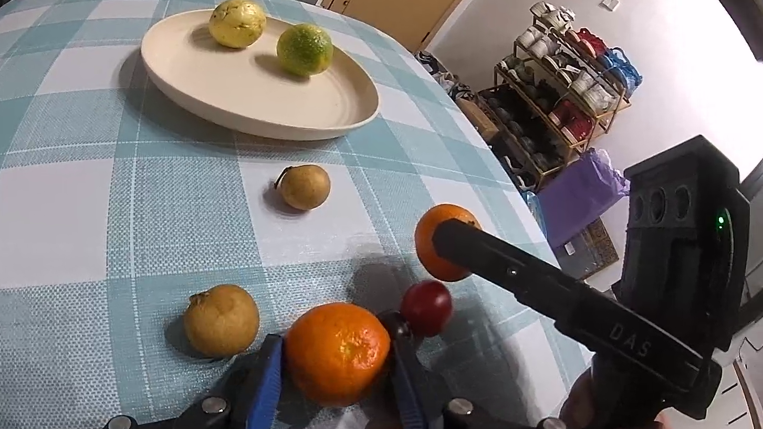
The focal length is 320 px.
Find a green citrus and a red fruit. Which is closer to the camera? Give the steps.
Green citrus: at (304, 50), depth ≈ 22.5 cm
Red fruit: at (426, 308), depth ≈ 15.4 cm
Compare the depths: 15.4 < 22.5
Answer: red fruit
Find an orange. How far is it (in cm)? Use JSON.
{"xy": [338, 352], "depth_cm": 10.7}
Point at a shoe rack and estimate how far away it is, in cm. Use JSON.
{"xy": [551, 100], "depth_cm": 124.9}
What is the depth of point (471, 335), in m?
0.19
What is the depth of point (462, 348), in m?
0.18
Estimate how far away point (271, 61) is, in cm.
24.7
